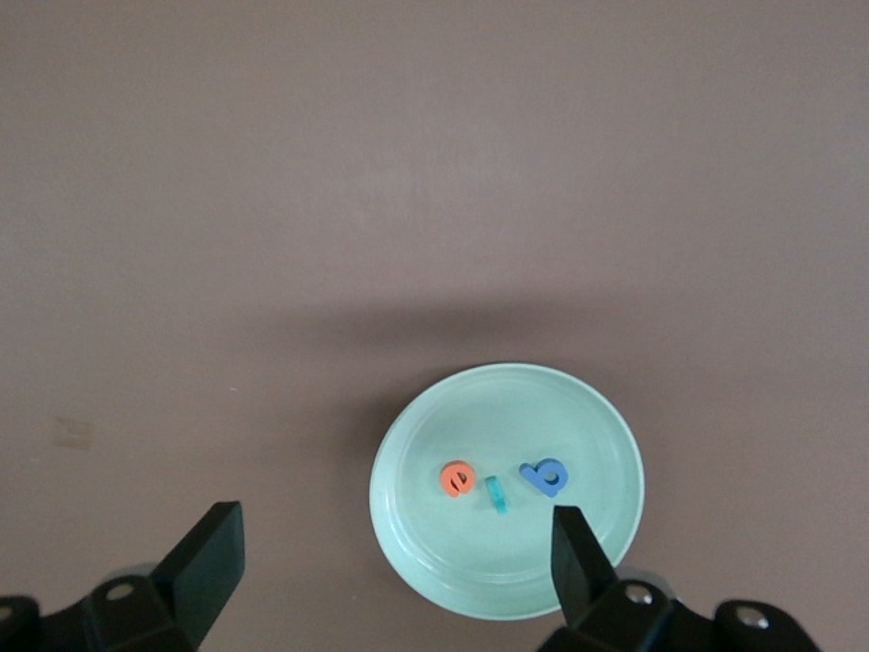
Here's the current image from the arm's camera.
Prompt: lateral delta fingertips to the green plate near column 598, row 435
(Unit: cm) A rough figure will do. Positive means left.
Response: -13

Prompt: Measured only along the gripper's pointing direction, how far away from the fingertips is the green plate near column 598, row 435? (Unit: cm) A rough figure will do.
Response: 21

